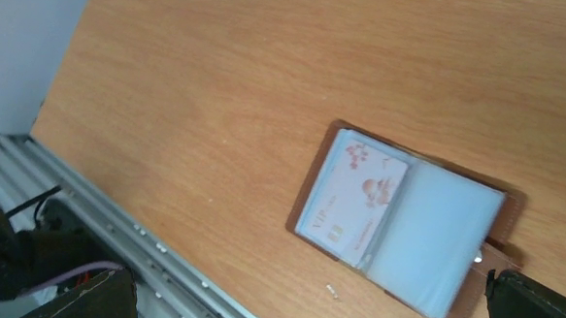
- Euclidean distance, fingertips → the pale credit card?
- ~20.7 cm
- In the left-right direction, how far is the brown card holder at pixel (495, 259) from the fingers?
- right by 11.8 cm
- Moving forward 9 cm along where it's aimed, does the hand stay short of the brown card holder?
- yes
